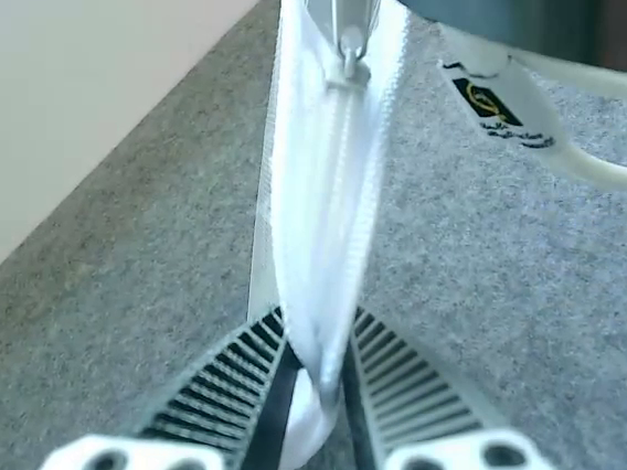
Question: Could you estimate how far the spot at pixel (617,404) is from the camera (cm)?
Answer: 21.1 centimetres

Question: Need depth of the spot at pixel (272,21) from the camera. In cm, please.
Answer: 49.0 centimetres

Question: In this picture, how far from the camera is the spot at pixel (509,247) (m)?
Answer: 0.266 metres

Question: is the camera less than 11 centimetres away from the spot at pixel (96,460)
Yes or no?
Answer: Yes

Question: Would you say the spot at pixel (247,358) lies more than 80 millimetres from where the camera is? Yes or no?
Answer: Yes

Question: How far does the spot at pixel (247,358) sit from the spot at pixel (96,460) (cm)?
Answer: 3.5 centimetres

